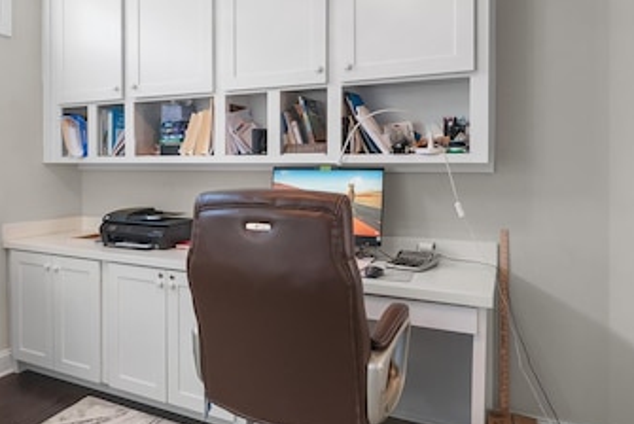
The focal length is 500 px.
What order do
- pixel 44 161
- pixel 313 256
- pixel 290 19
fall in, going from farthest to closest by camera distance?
pixel 44 161
pixel 290 19
pixel 313 256

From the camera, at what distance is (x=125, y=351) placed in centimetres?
245

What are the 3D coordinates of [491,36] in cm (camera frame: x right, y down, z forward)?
(66, -71, 214)

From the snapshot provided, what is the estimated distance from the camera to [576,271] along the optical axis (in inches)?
94.8

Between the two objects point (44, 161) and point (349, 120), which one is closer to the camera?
point (349, 120)

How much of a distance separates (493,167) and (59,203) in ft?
8.30

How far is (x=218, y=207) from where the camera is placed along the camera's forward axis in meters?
1.51

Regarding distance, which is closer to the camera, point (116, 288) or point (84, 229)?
point (116, 288)

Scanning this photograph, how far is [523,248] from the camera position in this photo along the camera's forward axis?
2452mm

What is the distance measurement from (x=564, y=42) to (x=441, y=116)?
55cm

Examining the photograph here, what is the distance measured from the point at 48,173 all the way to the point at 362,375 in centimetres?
243

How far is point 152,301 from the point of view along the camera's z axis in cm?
237

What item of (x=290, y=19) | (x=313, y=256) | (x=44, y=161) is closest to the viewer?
(x=313, y=256)

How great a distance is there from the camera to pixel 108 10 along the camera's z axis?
2616mm

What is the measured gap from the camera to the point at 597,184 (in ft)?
7.67

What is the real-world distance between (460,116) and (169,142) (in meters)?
1.48

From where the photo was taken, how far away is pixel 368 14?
7.25 ft

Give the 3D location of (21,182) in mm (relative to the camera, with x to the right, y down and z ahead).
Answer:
(-1819, -174, 2759)

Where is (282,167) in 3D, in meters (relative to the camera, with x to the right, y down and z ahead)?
(-0.20, -0.23, 2.56)

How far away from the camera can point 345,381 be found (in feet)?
5.00

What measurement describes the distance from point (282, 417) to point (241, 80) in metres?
1.54

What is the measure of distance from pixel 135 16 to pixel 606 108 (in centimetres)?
226
